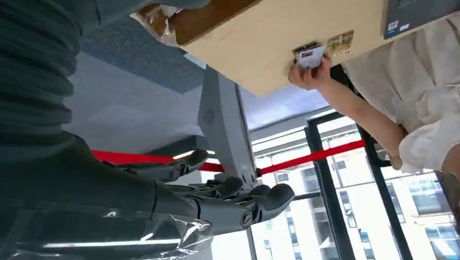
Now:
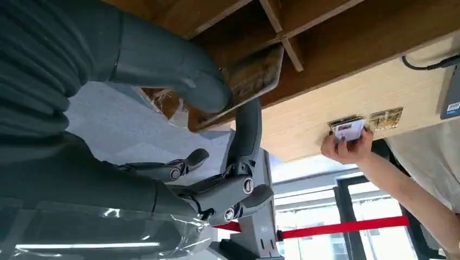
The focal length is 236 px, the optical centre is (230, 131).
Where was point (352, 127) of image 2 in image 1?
[313, 54]
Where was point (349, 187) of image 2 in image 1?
[318, 126]
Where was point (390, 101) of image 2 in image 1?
[343, 23]
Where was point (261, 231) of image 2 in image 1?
[242, 168]
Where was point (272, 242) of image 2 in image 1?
[252, 177]
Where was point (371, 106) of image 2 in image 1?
[328, 31]
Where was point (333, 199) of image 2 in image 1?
[304, 139]
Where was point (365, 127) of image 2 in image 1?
[324, 54]
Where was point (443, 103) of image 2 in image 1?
[385, 22]
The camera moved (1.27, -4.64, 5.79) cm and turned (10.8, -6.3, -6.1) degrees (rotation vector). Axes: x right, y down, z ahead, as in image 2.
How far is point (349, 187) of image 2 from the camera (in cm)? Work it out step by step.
Same point in image 1: (318, 126)
Lens distortion: small
Corrected for the turn = (318, 126) rotated by (-10.8, 6.3, 6.1) degrees = (348, 183)
Disparity in y = 183 − 187 = -4 px, too small to triangulate
Depth by eye ≈ 344.8 cm
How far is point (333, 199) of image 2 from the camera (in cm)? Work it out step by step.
Same point in image 1: (304, 139)
Lens distortion: small
Corrected for the turn = (304, 139) rotated by (-10.8, 6.3, 6.1) degrees = (332, 196)
Disparity in y = 196 − 199 = -3 px, too small to triangulate
Depth by eye ≈ 364.2 cm
